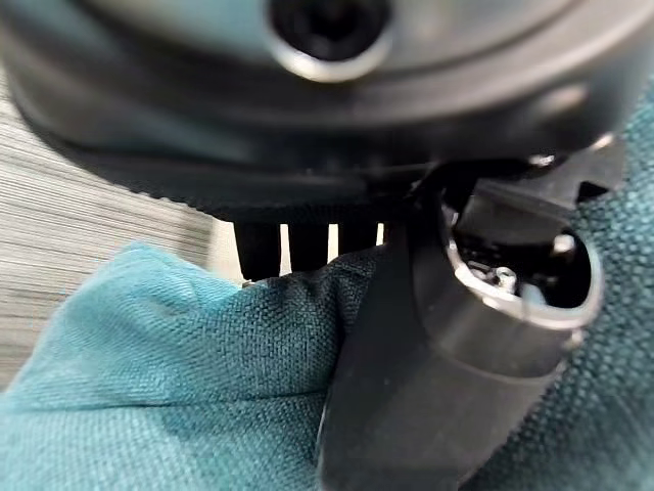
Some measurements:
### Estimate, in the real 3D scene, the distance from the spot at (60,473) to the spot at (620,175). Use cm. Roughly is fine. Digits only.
14

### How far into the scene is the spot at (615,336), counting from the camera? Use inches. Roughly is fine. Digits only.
3

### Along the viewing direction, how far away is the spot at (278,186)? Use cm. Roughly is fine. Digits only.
7

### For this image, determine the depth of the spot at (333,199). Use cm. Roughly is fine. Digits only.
7

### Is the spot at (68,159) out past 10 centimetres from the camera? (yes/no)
no

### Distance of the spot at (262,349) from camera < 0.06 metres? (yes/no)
no

